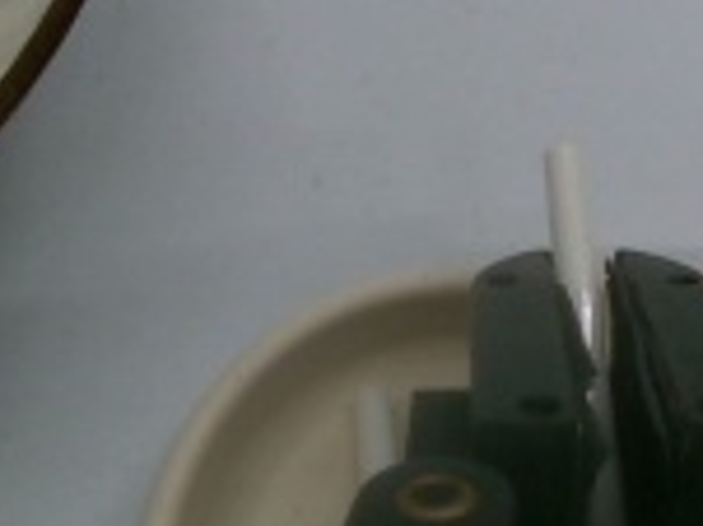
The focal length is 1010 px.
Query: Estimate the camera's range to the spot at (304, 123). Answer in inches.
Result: Its depth is about 5.5 in.
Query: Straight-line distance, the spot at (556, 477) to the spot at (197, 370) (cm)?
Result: It comes to 5.9 cm.
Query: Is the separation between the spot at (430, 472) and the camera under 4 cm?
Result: No
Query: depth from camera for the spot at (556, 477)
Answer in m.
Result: Close to 0.073 m.
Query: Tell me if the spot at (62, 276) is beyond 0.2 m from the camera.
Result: No
